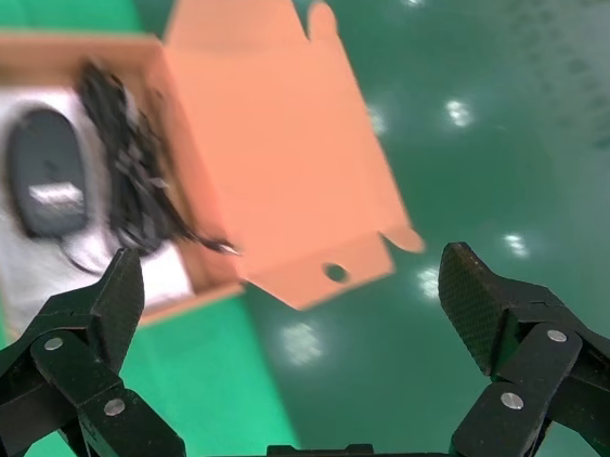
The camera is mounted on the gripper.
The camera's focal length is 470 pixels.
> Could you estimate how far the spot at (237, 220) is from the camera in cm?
39.1 centimeters
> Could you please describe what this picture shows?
An open cardboard box holding a dark rounded device and a bundled black cable sits on a green surface, with two black gripper fingers at the lower edge of the view.
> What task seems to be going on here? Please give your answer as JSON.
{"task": "possibly unpacking or packing an open cardboard box", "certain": false}
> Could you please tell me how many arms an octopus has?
An octopus has eight arms.
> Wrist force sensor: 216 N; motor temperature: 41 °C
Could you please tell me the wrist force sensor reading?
216 N
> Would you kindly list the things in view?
Cardboard box, dark rounded device, black cable, gripper fingers
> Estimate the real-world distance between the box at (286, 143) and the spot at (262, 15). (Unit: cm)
13.3 centimeters
